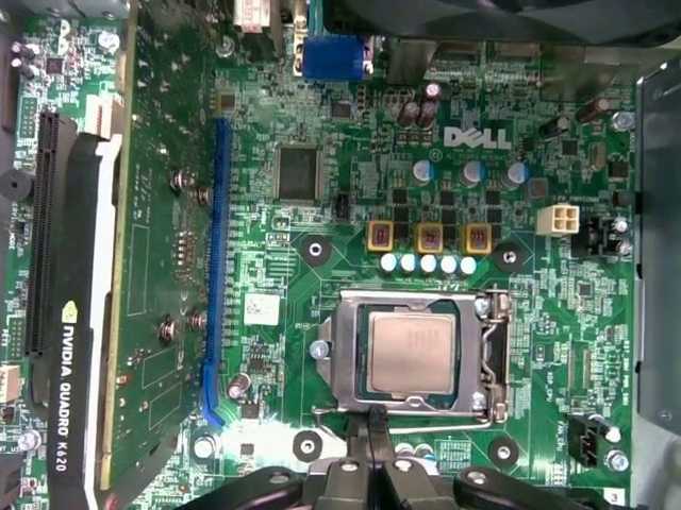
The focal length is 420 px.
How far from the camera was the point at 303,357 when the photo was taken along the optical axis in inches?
6.38

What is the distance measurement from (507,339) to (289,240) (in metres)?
0.091

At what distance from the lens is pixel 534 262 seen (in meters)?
0.164

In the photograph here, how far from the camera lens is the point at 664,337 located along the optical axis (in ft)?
0.523

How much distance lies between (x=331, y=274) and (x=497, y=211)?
0.227 feet

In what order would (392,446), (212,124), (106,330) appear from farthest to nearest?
(212,124)
(392,446)
(106,330)

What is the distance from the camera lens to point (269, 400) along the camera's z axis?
6.34 inches

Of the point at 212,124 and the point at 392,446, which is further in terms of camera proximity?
the point at 212,124

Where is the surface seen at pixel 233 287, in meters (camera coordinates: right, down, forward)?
(-0.041, 0.011, 0.163)

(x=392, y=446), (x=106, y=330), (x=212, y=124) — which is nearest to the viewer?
(x=106, y=330)

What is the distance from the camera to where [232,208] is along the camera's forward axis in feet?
0.537

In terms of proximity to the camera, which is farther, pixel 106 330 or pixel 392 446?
pixel 392 446

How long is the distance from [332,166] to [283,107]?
30 mm

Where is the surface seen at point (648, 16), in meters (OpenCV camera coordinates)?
(0.077, -0.061, 0.104)

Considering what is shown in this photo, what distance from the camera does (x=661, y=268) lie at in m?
0.162

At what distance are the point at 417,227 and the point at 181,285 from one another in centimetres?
8.5

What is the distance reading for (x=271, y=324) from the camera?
6.39 inches

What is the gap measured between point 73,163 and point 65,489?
0.072m

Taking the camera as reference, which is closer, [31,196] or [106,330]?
[106,330]

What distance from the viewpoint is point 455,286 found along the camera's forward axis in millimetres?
162

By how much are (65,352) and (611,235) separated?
18.2 centimetres

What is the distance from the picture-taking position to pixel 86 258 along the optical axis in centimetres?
9.1

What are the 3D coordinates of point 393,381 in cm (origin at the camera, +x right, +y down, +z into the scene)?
(2.0, 4.6, 15.7)
